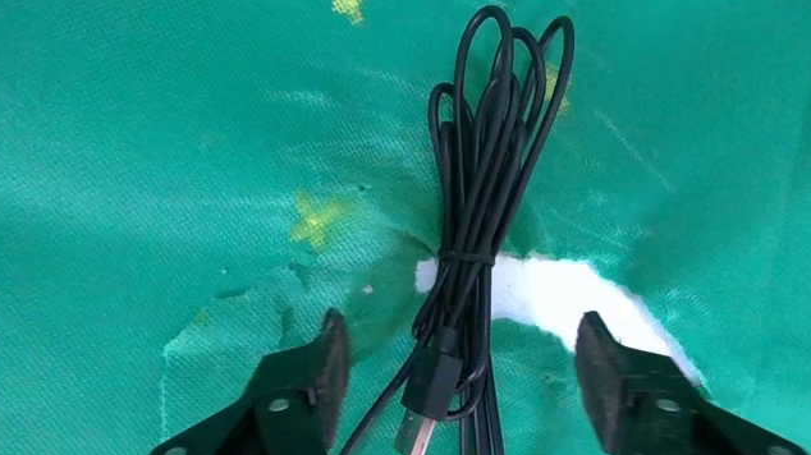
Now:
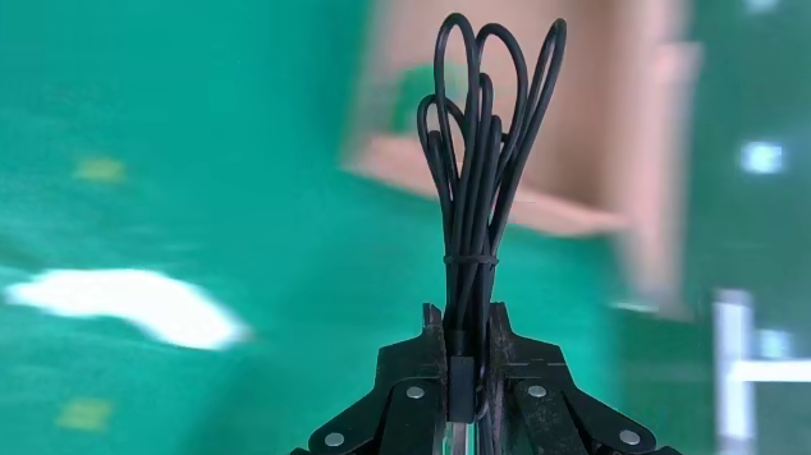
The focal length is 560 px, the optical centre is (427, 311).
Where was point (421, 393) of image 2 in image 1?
on the gripper
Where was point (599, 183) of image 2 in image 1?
out of view
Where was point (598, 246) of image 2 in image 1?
out of view
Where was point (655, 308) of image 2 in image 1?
out of view
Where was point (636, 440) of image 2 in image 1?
on the gripper
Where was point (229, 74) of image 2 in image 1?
out of view
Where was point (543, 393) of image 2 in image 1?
on the gripper
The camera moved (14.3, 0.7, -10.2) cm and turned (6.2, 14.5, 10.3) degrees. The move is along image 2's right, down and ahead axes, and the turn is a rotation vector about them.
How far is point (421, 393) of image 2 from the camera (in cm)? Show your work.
Match in image 1: it moves with the camera, so can't triangulate
Depth ≈ 11.2 cm
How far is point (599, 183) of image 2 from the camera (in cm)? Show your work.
Match in image 1: out of view, so can't triangulate
Depth ≈ 39.8 cm
